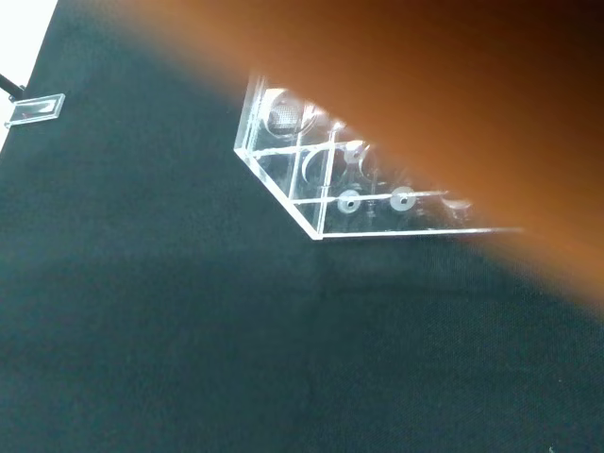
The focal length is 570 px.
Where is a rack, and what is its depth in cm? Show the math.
Position in the image: (311, 188)
Edges: (324, 239), (377, 153)
Apparent span = sqrt((377 - 324)**2 + (239 - 153)**2) = 101 px
Physical span ~ 4.7 cm
Distance from the camera = focal length * physical span / apparent span = 570 * 4.7 / 101 = 26.5 cm
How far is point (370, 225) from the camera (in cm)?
25.4
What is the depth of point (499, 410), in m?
0.203
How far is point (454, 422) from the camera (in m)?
0.207
